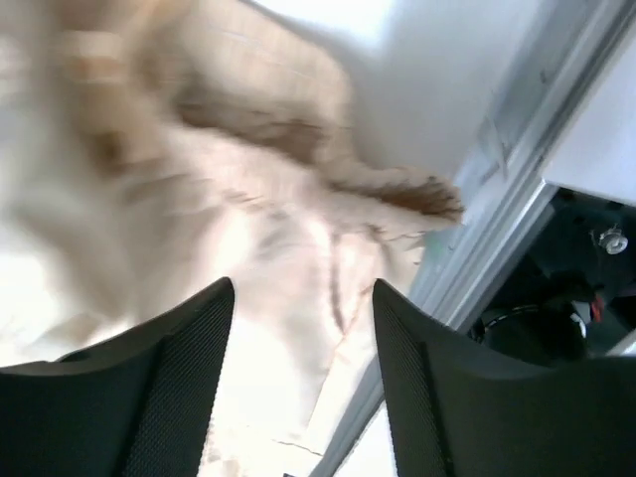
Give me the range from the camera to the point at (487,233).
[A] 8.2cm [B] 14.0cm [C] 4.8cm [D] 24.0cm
[D] 24.0cm
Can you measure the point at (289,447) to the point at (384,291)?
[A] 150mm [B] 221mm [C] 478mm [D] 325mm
[D] 325mm
